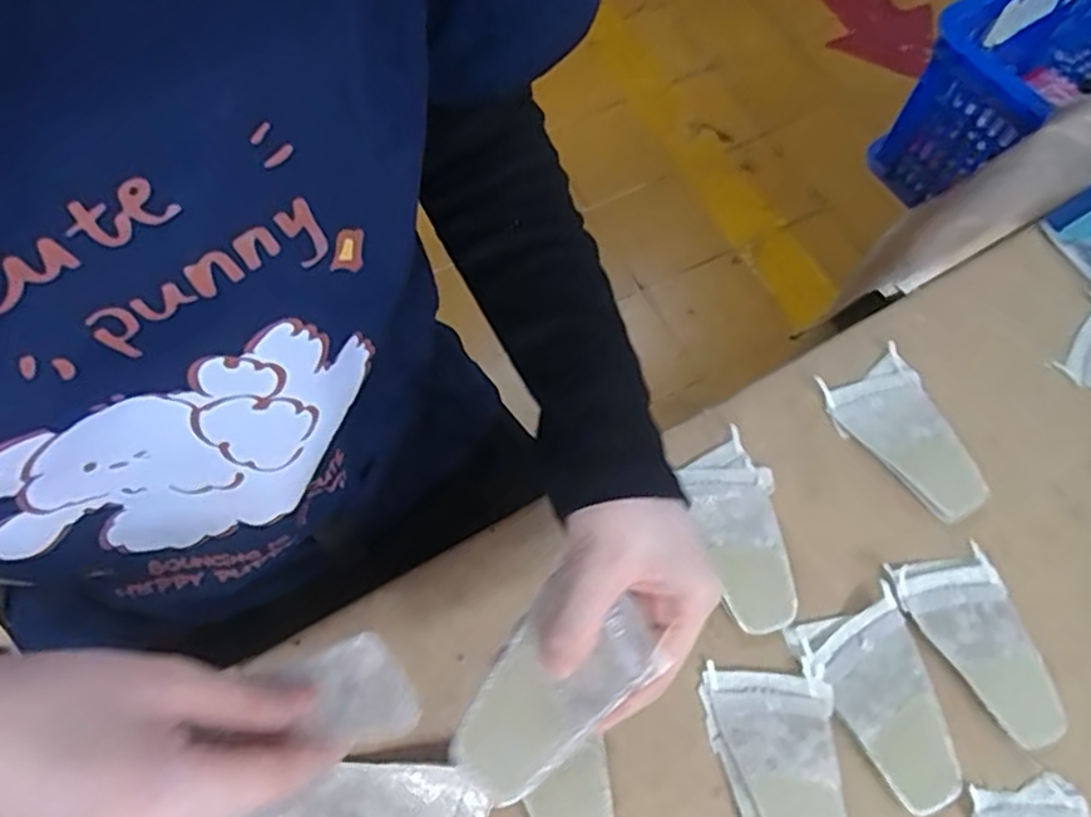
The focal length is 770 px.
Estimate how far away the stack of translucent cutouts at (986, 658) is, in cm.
41.2
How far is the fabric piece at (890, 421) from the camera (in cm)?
45.8
